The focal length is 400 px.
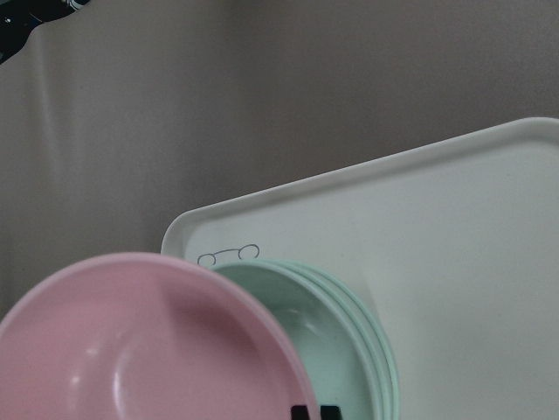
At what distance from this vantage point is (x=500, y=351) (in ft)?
0.739

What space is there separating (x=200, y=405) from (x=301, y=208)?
14.8 centimetres

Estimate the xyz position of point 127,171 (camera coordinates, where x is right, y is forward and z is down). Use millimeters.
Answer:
(-149, 392, -36)

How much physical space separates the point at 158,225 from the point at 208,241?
60 mm

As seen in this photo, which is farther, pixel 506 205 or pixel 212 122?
pixel 212 122

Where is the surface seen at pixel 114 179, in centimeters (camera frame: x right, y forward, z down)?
(-16.4, 40.0, -2.9)

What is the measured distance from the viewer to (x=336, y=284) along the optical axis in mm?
275

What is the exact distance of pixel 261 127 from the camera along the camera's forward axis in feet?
1.061

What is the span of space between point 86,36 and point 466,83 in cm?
40.7

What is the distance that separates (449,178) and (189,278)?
166 millimetres

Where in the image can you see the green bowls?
(336, 342)

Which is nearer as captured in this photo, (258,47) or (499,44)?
(499,44)

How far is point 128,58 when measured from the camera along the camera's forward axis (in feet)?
1.353

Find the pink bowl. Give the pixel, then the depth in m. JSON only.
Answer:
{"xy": [149, 342], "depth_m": 0.204}

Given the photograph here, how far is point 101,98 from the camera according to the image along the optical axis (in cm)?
42.5

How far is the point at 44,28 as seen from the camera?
0.493 m

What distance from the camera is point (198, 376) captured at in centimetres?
19.9

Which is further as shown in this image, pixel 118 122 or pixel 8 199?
pixel 8 199

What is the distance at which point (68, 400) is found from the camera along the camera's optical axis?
196 millimetres
